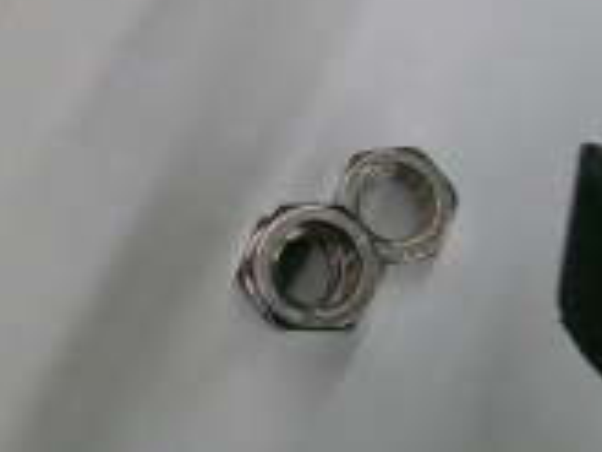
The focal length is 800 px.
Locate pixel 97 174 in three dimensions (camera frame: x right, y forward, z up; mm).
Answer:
(-41, 155, 10)

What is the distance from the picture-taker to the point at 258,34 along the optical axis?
0.16 metres

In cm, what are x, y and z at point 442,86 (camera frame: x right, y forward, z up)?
(2.8, 16.3, 2.8)

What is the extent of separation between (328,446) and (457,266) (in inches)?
1.64

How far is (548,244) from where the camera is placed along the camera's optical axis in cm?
16.2

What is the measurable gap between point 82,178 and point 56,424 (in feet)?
0.15

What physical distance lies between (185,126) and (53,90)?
2.8cm

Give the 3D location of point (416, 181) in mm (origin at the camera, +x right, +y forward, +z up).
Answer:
(21, 155, 9)

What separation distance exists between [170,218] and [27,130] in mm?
34

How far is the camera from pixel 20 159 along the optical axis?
154 millimetres

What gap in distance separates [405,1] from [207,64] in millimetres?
43

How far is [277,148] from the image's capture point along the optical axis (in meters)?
0.16

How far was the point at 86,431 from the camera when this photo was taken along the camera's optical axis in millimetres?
150

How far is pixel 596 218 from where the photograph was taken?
0.10 meters

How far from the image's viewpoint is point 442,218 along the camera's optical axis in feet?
0.49

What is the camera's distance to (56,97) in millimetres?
156

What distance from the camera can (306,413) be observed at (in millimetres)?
154

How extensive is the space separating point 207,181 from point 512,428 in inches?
2.86
